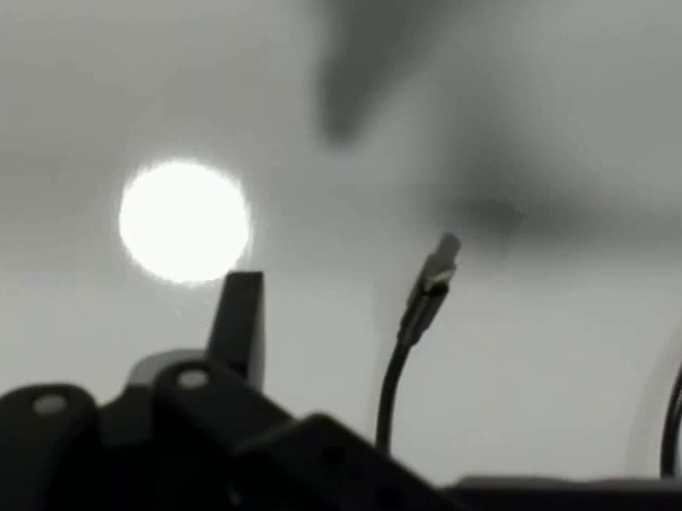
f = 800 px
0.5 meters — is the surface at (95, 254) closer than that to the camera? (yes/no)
Yes
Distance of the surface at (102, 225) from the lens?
Around 0.206 meters
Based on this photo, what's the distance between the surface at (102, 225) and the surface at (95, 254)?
Around 0.010 meters
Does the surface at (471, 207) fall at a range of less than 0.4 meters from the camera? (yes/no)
Yes
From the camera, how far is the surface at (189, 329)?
Around 0.223 meters
